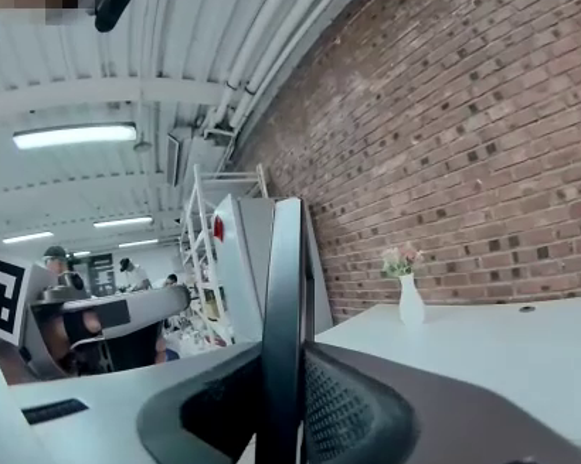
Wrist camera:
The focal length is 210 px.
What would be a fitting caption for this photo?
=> A robot gripper holds a flat, dark-edged object in a workshop, beside a vase of flowers on a white surface.
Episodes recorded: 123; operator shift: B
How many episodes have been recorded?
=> 123 episodes have been recorded.
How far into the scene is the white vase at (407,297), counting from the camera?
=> Approx. 0.77 m
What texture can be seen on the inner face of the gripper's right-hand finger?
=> A raised, grid-like texture
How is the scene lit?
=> Bright rectangular light fixtures on the ceiling light the room.
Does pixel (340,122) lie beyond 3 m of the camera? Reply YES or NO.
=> NO
